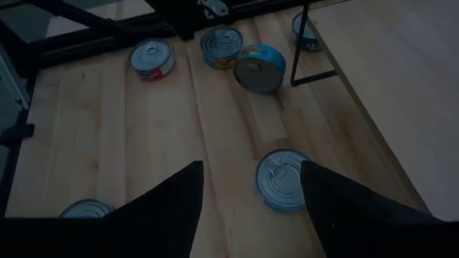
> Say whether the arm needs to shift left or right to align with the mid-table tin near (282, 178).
right
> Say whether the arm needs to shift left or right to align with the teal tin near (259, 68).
right
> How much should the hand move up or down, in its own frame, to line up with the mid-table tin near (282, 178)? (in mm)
119 millimetres down
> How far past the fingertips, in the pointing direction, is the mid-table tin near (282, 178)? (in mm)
roughly 181 millimetres
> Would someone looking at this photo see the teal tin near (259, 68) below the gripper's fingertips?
no
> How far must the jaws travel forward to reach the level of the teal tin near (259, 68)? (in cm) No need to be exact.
roughly 30 centimetres
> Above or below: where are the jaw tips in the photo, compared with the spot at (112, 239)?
above
